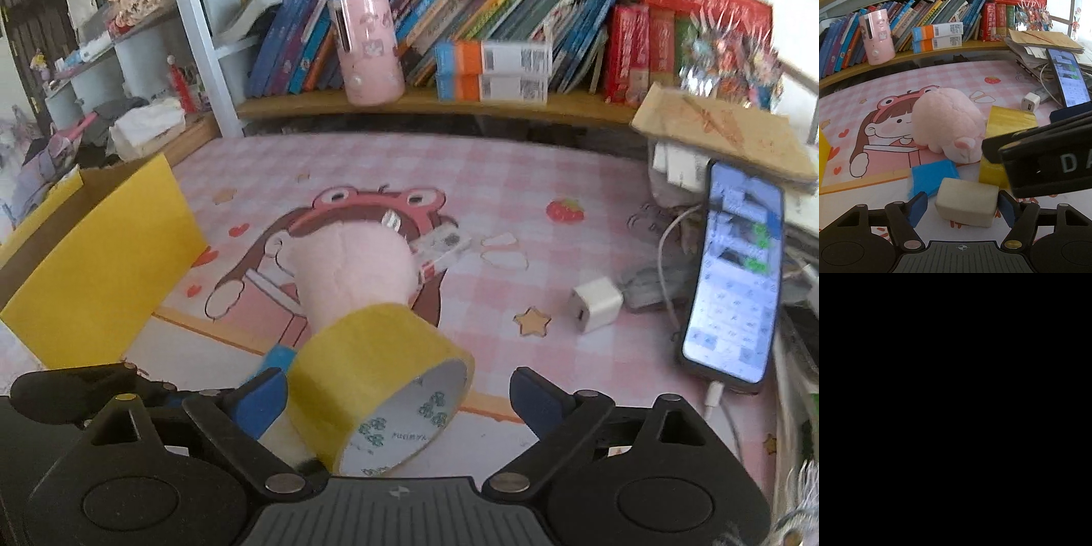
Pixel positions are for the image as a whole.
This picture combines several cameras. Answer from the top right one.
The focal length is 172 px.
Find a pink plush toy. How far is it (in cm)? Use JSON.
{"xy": [944, 130], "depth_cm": 18.0}
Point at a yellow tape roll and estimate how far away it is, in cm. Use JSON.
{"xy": [1008, 127], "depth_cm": 13.5}
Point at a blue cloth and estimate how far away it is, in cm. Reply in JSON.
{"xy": [933, 179], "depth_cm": 19.0}
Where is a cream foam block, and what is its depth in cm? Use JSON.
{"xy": [966, 204], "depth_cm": 14.0}
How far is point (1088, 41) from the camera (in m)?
0.63
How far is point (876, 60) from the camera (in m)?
0.39
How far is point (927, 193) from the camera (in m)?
0.18
